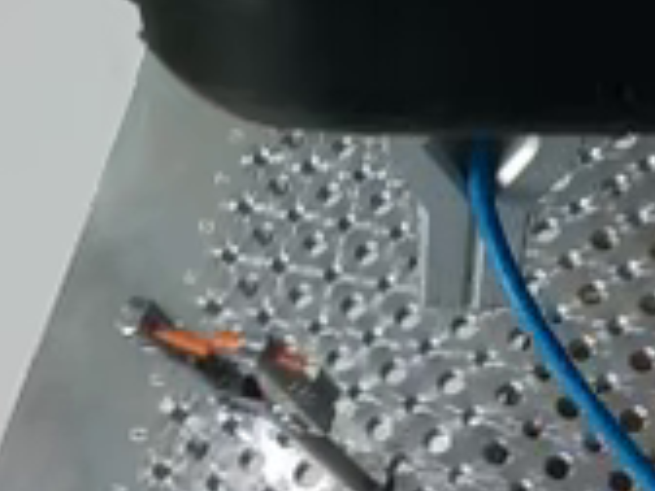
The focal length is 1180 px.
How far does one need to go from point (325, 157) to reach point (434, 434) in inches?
4.41

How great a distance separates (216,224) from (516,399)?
12.8cm

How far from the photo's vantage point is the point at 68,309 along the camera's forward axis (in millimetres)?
439

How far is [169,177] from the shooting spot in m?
0.450

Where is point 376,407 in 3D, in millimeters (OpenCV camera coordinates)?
(16, 54, 395)

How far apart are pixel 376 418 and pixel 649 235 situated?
0.110 m

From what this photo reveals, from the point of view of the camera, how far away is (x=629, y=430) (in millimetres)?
368

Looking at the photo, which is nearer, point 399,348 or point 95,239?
point 399,348

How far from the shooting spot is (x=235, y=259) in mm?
430

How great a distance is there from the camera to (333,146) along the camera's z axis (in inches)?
17.27

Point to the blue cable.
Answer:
(590, 411)

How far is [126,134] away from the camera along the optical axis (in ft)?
1.520

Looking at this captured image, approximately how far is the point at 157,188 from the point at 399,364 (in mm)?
118

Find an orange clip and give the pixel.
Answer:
[208,344]

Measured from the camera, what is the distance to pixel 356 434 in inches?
15.48

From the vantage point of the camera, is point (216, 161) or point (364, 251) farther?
point (216, 161)

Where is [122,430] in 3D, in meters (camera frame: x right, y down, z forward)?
(-0.071, 0.064, 0.415)

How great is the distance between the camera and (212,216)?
0.439 m
